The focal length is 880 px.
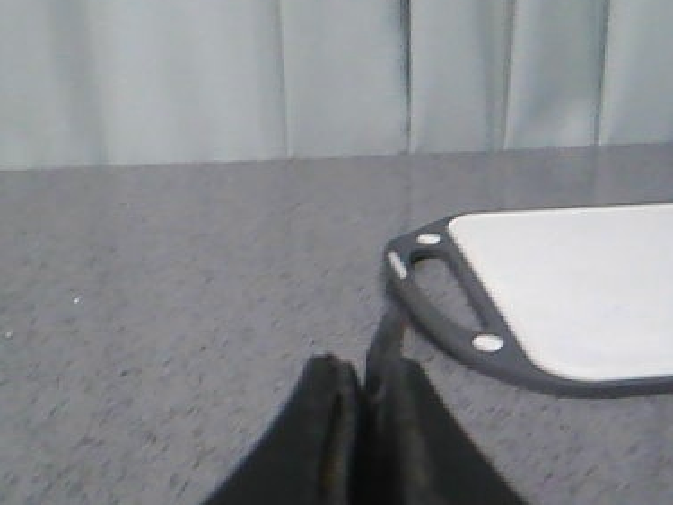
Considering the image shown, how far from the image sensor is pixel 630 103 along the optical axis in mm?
832

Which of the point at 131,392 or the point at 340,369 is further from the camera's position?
the point at 131,392

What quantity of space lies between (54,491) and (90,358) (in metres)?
0.109

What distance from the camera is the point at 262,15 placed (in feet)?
2.471

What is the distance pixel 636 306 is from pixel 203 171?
1.339 feet

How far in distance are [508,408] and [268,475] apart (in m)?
0.351

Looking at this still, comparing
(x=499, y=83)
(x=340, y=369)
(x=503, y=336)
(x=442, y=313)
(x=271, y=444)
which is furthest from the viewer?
(x=499, y=83)

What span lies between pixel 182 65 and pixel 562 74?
351mm

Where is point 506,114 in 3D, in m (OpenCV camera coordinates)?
(0.161, -0.131, 0.821)

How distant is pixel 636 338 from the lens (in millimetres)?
473

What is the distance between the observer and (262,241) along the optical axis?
622mm

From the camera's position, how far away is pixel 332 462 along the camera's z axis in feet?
0.320

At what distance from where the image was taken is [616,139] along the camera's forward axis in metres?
0.846

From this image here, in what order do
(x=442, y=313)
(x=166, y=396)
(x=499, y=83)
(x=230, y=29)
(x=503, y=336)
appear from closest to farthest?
(x=166, y=396), (x=503, y=336), (x=442, y=313), (x=230, y=29), (x=499, y=83)

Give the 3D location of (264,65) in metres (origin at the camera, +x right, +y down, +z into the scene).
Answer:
(-0.063, -0.164, 0.771)

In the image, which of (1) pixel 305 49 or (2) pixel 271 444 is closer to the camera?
(2) pixel 271 444

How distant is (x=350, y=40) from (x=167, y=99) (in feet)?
0.556

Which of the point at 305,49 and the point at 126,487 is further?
the point at 305,49

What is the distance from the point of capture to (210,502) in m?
0.084

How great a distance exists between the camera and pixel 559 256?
575 mm

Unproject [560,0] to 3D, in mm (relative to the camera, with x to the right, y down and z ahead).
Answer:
(204, -228, 787)

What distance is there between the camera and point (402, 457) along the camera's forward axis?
3.79 inches

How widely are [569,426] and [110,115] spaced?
0.520m
